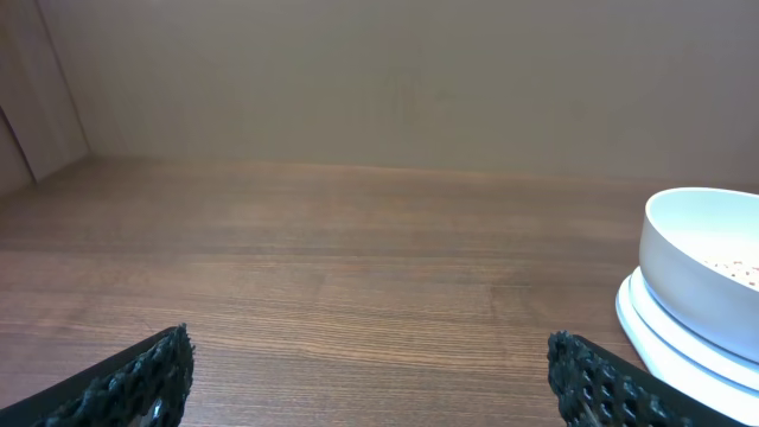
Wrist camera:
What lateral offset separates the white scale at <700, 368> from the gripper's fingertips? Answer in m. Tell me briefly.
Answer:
0.223 metres to the right or so.
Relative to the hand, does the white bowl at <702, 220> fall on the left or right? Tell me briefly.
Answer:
Confirmed: right.
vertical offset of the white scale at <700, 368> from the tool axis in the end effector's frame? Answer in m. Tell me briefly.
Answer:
Go 0.140 metres down.
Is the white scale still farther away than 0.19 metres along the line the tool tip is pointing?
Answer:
No
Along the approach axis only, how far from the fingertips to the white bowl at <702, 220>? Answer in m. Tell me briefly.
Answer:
Still 0.235 metres.
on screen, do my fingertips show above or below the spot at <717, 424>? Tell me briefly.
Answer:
In the photo, the fingertips are above the spot at <717, 424>.
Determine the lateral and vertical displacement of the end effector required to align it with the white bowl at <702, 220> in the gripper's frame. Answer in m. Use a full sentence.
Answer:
The gripper should go 0.290 metres to the right and 0.083 metres down.
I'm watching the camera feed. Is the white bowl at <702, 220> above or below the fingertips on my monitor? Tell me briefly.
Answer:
The white bowl at <702, 220> appears above the fingertips in the image.
